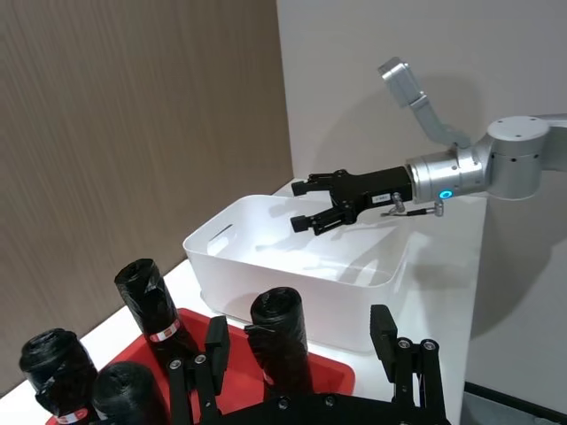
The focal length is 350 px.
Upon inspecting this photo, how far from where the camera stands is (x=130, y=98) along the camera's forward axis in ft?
1.729

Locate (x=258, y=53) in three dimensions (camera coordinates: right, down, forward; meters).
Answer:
(-0.059, -0.342, 0.771)

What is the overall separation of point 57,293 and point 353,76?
69.3 cm

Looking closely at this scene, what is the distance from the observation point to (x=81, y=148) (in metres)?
0.474

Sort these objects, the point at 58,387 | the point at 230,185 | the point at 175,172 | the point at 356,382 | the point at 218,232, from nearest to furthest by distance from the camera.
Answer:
the point at 58,387 < the point at 356,382 < the point at 218,232 < the point at 175,172 < the point at 230,185

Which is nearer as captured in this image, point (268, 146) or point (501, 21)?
point (501, 21)

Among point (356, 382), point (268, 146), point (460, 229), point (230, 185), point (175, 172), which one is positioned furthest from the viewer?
point (268, 146)

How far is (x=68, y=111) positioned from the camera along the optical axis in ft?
1.485

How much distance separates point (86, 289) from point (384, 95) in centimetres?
67.7

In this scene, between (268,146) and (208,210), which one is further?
(268,146)

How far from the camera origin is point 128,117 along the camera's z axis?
1.736 ft

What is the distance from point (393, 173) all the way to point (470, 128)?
1.260ft

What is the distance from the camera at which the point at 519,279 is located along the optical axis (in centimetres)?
80.2

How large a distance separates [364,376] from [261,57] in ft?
2.204

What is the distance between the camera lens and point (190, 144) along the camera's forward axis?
0.644 m

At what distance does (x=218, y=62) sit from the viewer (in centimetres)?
67.0

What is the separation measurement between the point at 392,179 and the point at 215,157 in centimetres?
39.6

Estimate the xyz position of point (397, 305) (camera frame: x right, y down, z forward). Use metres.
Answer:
(0.165, 0.144, 0.510)

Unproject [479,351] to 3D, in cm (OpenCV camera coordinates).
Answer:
(52.9, 38.8, 93.8)

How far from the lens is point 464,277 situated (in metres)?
0.549

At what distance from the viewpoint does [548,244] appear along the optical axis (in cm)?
74.1

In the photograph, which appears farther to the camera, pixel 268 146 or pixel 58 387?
pixel 268 146

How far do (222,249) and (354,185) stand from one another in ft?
0.865
